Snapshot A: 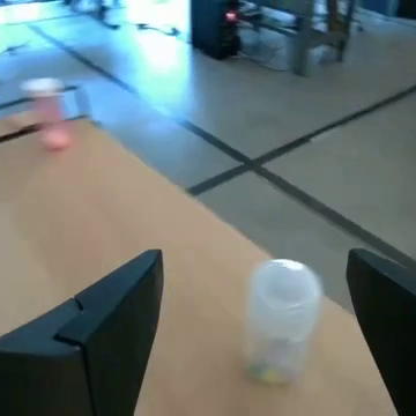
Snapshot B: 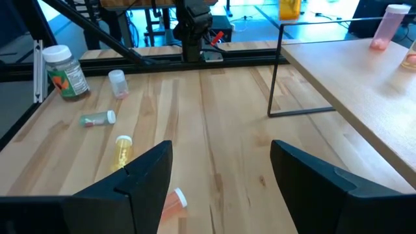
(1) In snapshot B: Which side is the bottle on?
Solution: left
